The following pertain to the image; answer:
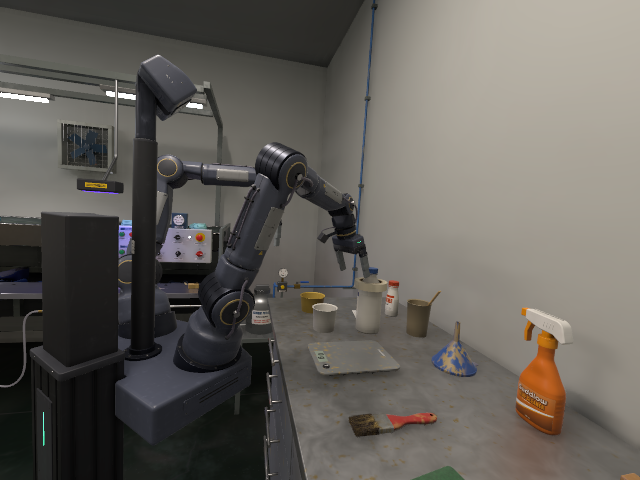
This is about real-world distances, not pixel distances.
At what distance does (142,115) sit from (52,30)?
2939 millimetres

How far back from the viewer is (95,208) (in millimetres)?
2668

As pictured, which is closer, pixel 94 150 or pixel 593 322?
pixel 593 322

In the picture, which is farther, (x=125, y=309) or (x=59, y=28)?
(x=59, y=28)

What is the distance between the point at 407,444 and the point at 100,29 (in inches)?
142.21

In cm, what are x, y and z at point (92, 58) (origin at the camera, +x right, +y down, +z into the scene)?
(-196.9, -157.1, 255.3)

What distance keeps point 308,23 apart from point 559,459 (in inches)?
111.42

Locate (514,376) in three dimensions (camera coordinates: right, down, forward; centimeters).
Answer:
(51.6, 36.2, 78.2)

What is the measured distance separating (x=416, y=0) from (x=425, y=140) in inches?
27.73

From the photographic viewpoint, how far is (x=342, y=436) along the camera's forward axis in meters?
0.530

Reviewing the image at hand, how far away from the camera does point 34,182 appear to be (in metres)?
2.543

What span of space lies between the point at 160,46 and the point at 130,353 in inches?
116.71

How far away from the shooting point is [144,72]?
2.117 feet

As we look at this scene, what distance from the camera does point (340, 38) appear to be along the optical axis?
8.241 feet

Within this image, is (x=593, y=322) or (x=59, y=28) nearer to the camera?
(x=593, y=322)

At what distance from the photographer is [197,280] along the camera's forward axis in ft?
8.022

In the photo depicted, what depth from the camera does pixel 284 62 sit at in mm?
2924

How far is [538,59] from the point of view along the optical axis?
772 millimetres

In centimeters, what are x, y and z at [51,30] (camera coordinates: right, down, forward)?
(-224.7, -175.3, 246.8)

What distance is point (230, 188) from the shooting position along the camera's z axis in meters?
2.921

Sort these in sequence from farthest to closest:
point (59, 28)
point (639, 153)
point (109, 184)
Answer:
point (59, 28), point (109, 184), point (639, 153)

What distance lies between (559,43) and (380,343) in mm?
924

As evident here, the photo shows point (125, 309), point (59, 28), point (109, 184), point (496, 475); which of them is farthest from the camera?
point (59, 28)
